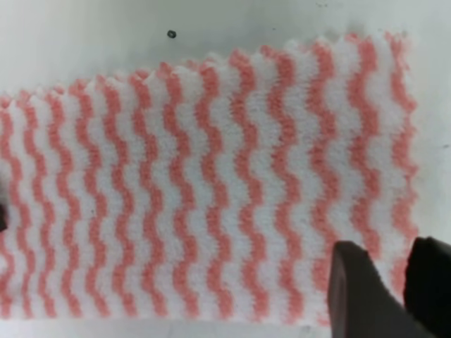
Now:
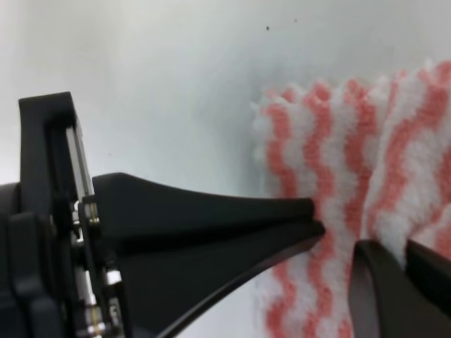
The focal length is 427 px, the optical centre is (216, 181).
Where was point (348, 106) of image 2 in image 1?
[31, 112]
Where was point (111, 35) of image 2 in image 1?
out of view
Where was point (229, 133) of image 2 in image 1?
out of view
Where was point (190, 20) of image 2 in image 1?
out of view
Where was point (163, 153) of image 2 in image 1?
out of view
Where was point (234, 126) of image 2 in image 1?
out of view
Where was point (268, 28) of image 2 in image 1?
out of view
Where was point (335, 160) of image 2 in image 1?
[31, 153]
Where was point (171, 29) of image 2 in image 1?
out of view
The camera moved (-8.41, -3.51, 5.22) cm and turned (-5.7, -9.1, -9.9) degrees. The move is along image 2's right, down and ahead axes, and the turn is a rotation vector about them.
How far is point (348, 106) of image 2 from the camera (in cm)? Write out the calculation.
Same point in image 1: (31, 112)
Lens distortion: small
With the camera's turn undone = (31, 112) rotated by (5.7, 9.1, 9.9) degrees = (121, 48)
Disparity in x = 121 - 348 = -227 px
Pixels from centre = 121 - 216 = -95 px
Depth = (focal length * move right - pixels from centre * move ahead) / disparity = (427 * (-8.41) - (-95) * 5.22) / (-227) = (-3591.07 - (-495.9)) / (-227) = -3095.17 / (-227) = 13.6 cm
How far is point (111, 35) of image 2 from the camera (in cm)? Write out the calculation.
Same point in image 1: out of view, so can't triangulate
Depth: about 18.4 cm
